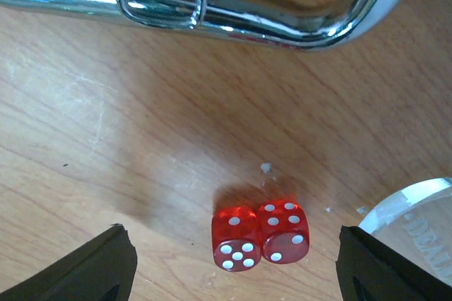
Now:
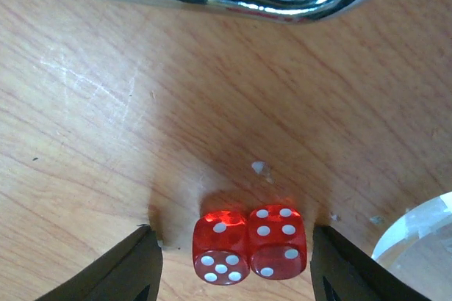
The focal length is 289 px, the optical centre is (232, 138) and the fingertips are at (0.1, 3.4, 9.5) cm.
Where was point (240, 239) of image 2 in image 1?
[253, 230]
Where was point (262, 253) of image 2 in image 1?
[272, 240]
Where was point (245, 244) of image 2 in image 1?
[258, 233]
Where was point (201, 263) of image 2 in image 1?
[220, 252]
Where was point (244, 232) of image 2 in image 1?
[256, 223]
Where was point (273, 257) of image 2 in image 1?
[281, 243]
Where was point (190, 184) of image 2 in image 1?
[207, 185]
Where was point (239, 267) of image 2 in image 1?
[253, 254]
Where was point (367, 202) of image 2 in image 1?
[355, 196]
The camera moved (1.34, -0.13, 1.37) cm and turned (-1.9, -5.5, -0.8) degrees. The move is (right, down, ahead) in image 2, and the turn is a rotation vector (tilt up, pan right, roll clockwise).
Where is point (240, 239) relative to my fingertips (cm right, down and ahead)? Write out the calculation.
In image 1: (253, 230)
Lens distortion: small
With the camera's turn undone = (253, 230) rotated by (1.9, 5.5, 0.8) degrees = (280, 221)
Disparity in x = 280 − 240 = 40 px
Pixels from centre = 280 − 232 = 48 px
Depth = (focal length × move right − pixels from centre × move ahead) ÷ disparity = (289 × 1.34 − 48 × 1.37) ÷ 40 = (387.26 − 65.76) ÷ 40 = 321.5 ÷ 40 = 8.0 cm
Right of the camera = (x − centre x) × depth ÷ focal length = (240 − 232) × 8.0 ÷ 289 = 0.2 cm
Down from the camera = (y − centre y) × depth ÷ focal length = (239 − 138) × 8.0 ÷ 289 = 2.8 cm
Offset = (right, down, depth) − fingertips = (0.2, 2.8, 8.0) − (0.1, 3.4, 9.5) = (0.1, -0.6, -1.5) cm
Is that point where the fingertips would close? maybe
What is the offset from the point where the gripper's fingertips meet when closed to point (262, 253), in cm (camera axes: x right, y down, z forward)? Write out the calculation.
In image 1: (272, 240)
Lens distortion: small
With the camera's turn undone = (272, 240) rotated by (1.9, 5.5, 0.8) degrees = (299, 232)
Disparity in x = 299 − 262 = 37 px
Pixels from centre = 299 − 232 = 67 px
Depth = (focal length × move right − pixels from centre × move ahead) ÷ disparity = (289 × 1.34 − 67 × 1.37) ÷ 37 = (387.26 − 91.79) ÷ 37 = 295.47 ÷ 37 = 8.0 cm
Right of the camera = (x − centre x) × depth ÷ focal length = (262 − 232) × 8.0 ÷ 289 = 0.8 cm
Down from the camera = (y − centre y) × depth ÷ focal length = (253 − 138) × 8.0 ÷ 289 = 3.2 cm
Offset = (right, down, depth) − fingertips = (0.8, 3.2, 8.0) − (0.1, 3.4, 9.5) = (0.7, -0.2, -1.5) cm
Is that point where the fingertips would close? yes
